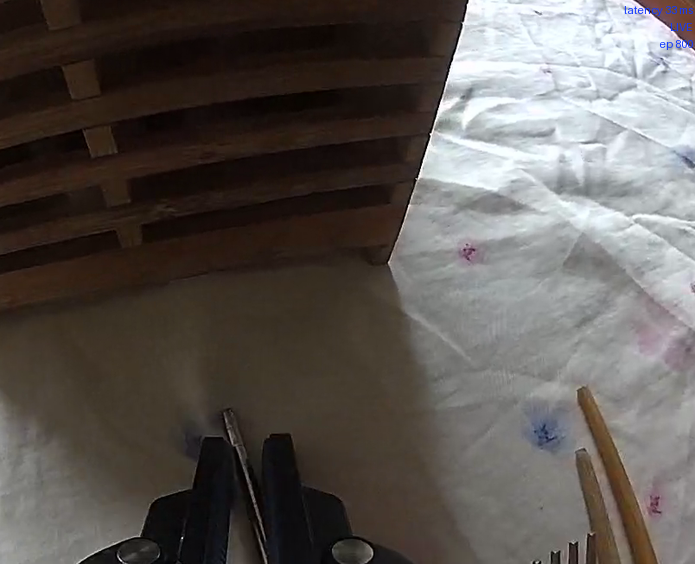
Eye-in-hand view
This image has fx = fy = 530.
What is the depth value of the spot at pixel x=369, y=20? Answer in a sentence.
The spot at pixel x=369, y=20 has a depth from the camera of 9.1cm.
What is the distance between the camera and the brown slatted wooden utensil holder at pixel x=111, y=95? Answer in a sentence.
The range from the camera to the brown slatted wooden utensil holder at pixel x=111, y=95 is 8.6cm.
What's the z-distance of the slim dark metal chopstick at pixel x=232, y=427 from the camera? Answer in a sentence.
The slim dark metal chopstick at pixel x=232, y=427 appears at a camera distance of 12.5cm.
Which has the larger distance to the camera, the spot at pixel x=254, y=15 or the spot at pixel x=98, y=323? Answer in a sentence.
Depth comparison of the spot at pixel x=254, y=15 and the spot at pixel x=98, y=323: the farther is the spot at pixel x=98, y=323.
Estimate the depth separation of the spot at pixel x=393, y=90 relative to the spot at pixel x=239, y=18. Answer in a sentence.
Seen from the camera, the spot at pixel x=393, y=90 lies further off than the spot at pixel x=239, y=18 by about 2.6cm.
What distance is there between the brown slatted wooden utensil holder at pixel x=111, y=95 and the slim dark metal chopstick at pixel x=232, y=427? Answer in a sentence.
The actual distance between the brown slatted wooden utensil holder at pixel x=111, y=95 and the slim dark metal chopstick at pixel x=232, y=427 is close to 8.2cm.
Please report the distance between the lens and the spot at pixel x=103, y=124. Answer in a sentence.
Relative to the camera, the spot at pixel x=103, y=124 sits at a depth of 9.1cm.
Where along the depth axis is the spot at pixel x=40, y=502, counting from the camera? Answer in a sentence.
Relative to the camera, the spot at pixel x=40, y=502 sits at a depth of 10.6cm.
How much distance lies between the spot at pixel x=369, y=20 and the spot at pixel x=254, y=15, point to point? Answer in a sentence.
The spot at pixel x=369, y=20 and the spot at pixel x=254, y=15 are 2.2cm apart.
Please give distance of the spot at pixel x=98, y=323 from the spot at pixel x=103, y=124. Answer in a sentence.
The spot at pixel x=103, y=124 lies at a distance from the spot at pixel x=98, y=323 of about 6.5cm.
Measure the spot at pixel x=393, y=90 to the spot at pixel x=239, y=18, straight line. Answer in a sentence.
The Euclidean distance from the spot at pixel x=393, y=90 to the spot at pixel x=239, y=18 measures 3.8cm.
